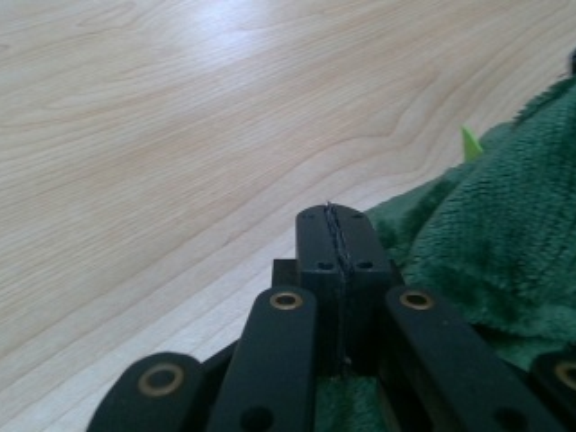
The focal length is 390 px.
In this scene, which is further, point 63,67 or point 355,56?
point 355,56

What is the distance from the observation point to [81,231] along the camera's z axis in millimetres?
165

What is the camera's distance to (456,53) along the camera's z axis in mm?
249

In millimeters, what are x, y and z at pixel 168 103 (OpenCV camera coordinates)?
(-62, -58, 203)

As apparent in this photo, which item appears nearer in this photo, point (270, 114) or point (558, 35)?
point (270, 114)

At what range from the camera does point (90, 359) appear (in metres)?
0.14

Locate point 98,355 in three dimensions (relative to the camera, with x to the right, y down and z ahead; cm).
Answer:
(-7.0, 5.2, 14.4)

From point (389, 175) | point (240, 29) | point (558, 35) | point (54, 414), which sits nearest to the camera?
point (54, 414)

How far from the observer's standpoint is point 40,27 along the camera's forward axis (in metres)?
0.22

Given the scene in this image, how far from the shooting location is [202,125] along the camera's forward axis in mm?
199

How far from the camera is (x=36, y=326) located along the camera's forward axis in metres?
0.15

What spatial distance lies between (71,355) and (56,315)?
1.7 centimetres

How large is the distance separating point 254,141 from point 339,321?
0.14m

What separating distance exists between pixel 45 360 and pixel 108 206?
6.6 centimetres

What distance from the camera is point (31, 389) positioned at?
136mm

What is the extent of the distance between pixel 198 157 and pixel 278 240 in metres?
0.06

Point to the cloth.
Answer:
(537, 224)

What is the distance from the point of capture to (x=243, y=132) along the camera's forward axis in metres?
0.20
